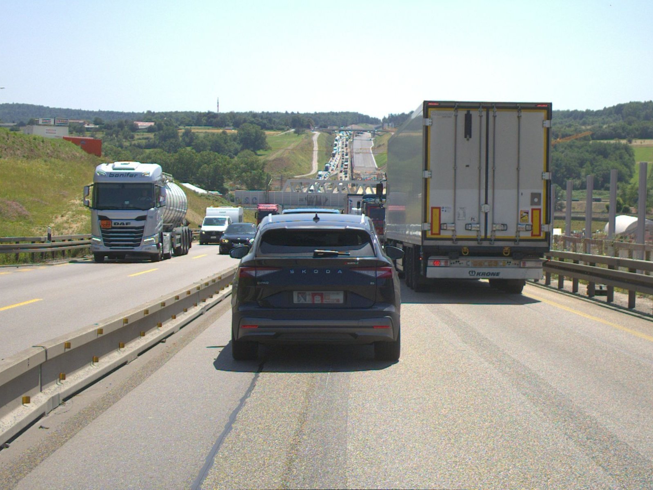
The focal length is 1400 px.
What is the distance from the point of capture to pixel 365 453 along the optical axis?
9257 mm

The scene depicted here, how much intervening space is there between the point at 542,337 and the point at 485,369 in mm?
4414

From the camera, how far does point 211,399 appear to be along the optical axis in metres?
12.1

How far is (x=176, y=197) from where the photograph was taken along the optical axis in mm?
52513

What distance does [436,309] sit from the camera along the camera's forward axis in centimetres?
2489

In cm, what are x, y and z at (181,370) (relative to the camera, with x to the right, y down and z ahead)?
(-148, 128, 1432)

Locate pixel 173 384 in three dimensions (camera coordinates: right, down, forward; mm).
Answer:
(-1443, 1305, 13182)

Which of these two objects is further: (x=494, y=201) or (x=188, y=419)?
(x=494, y=201)

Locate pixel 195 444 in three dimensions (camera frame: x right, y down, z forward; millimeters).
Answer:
(-888, 1347, 9522)

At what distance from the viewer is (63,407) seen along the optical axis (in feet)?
36.5

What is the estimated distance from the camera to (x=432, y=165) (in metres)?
28.4

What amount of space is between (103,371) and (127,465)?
4.37 m

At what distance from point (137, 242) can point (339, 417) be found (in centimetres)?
4154

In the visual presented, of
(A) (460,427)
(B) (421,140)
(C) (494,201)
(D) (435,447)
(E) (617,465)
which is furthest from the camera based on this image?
(B) (421,140)

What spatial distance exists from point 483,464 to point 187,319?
10692 mm

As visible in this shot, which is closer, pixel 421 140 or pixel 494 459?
pixel 494 459

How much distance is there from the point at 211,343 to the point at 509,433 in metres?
7.81

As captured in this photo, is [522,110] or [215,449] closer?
[215,449]

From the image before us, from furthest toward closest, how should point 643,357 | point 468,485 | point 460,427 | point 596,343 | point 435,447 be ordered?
point 596,343 → point 643,357 → point 460,427 → point 435,447 → point 468,485

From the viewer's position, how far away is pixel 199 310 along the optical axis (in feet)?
67.8

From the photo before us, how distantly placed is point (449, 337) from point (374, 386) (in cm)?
581

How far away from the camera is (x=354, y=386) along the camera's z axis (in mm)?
13135

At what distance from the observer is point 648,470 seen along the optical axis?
8.70m
